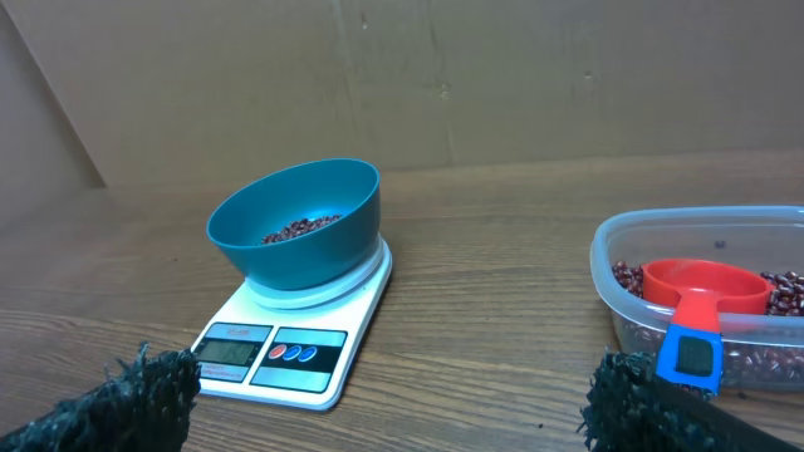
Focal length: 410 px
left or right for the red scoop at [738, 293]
right

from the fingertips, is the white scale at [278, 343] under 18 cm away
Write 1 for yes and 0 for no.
0

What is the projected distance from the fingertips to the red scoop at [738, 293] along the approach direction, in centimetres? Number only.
14.1

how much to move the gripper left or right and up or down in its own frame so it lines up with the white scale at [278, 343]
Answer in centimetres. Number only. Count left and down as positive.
[+10.3, +16.3]

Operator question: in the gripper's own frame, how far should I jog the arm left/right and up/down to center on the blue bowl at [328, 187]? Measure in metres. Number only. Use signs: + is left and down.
[+0.082, +0.083]

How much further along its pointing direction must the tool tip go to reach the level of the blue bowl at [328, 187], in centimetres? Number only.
36.7

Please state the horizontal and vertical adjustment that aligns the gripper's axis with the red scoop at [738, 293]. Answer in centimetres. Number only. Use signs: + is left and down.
[-21.0, +7.2]

